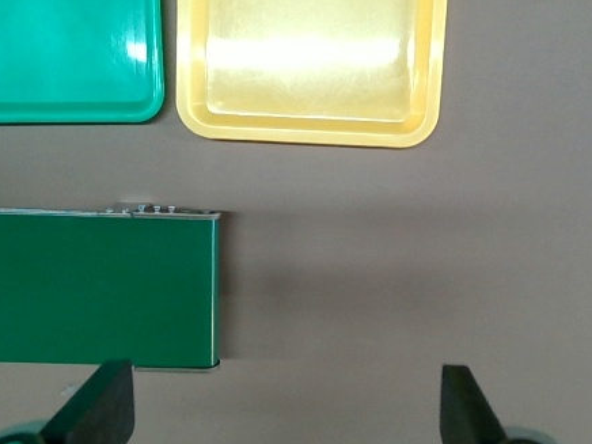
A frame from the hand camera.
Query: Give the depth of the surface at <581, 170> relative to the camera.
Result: ~54.7 centimetres
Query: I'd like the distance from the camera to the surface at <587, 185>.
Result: ~55.0 centimetres
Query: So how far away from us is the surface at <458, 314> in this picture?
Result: ~58.5 centimetres
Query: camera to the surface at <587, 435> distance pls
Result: ~60.7 centimetres
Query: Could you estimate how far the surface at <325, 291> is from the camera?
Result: ~58.6 centimetres
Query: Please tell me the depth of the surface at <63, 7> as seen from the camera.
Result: ~53.9 centimetres
